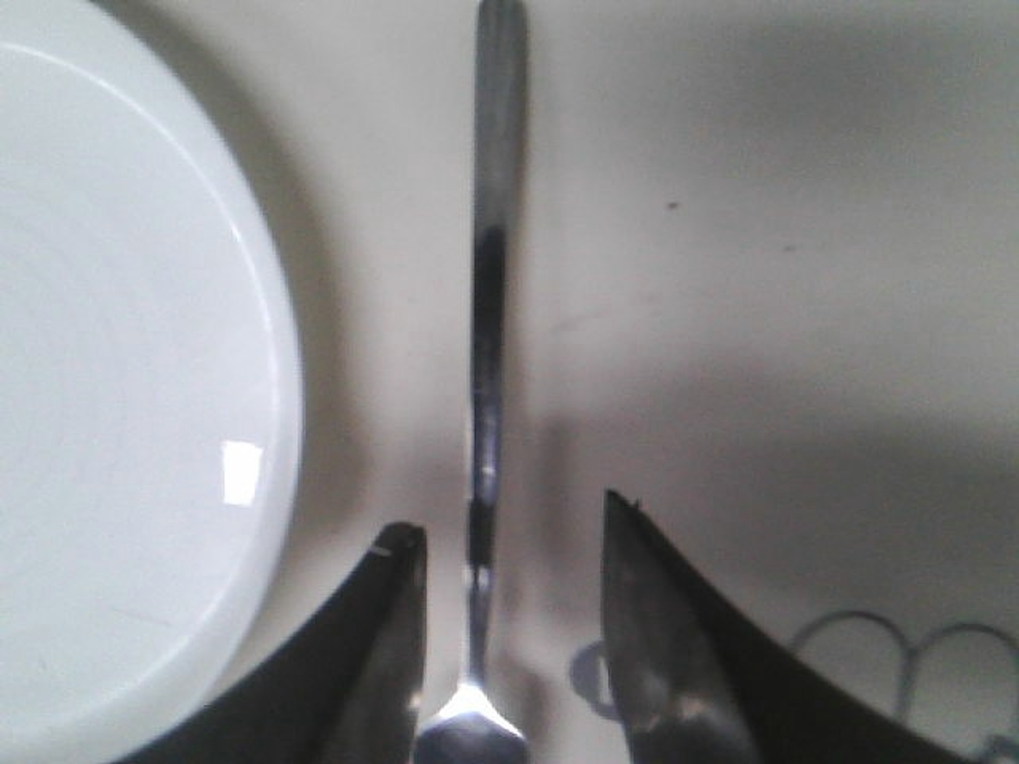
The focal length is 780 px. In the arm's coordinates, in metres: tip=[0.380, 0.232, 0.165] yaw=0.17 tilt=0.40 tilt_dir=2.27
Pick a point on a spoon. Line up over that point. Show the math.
Spoon: at (468, 732)
Going straight down, the gripper lands at: (571, 513)
Offset right in the picture ≈ -0.019 m
Offset up in the picture ≈ -0.041 m
Picture right, in the arm's axes = (cos(yaw), sin(yaw)) = (cos(0.17), sin(0.17)) = (0.986, 0.169)
Picture up, in the arm's axes = (-sin(yaw), cos(yaw)) = (-0.169, 0.986)
Move = offset right * picture right + offset up * picture up = -0.019 * (0.986, 0.169) + (-0.041) * (-0.169, 0.986) = (-0.012, -0.044) m
New position = tip + move = (0.380, 0.232) + (-0.012, -0.044) = (0.368, 0.188) m
Length of the move = sqrt((-0.012)^2 + (-0.044)^2) = 0.046 m
Lined up already (within 0.02 m)? 0.046 >= 0.02, so no
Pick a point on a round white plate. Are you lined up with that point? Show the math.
Round white plate: at (150, 378)
Going straight down, the gripper lands at: (571, 513)
Offset right in the picture ≈ -0.089 m
Offset up in the picture ≈ 0.030 m
Picture right, in the arm's axes = (cos(yaw), sin(yaw)) = (cos(0.17), sin(0.17)) = (0.986, 0.169)
Picture up, in the arm's axes = (-sin(yaw), cos(yaw)) = (-0.169, 0.986)
Move = offset right * picture right + offset up * picture up = -0.089 * (0.986, 0.169) + 0.030 * (-0.169, 0.986) = (-0.093, 0.015) m
New position = tip + move = (0.380, 0.232) + (-0.093, 0.015) = (0.287, 0.247) m
Length of the move = sqrt((-0.093)^2 + 0.015^2) = 0.094 m
Lined up (within 0.02 m)? 0.094 >= 0.02, so no
